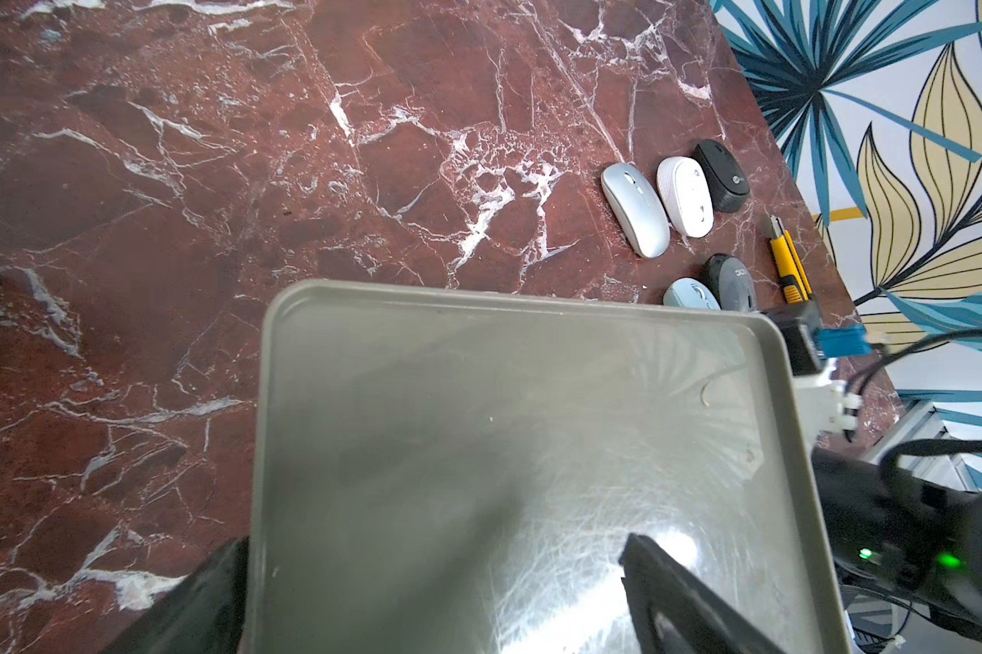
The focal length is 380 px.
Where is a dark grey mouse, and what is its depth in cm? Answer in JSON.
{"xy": [727, 276], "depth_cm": 44.1}
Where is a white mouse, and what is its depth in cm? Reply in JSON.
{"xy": [682, 182], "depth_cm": 45.3}
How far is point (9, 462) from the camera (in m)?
0.240
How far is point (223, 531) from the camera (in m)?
0.267
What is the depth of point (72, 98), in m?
0.293
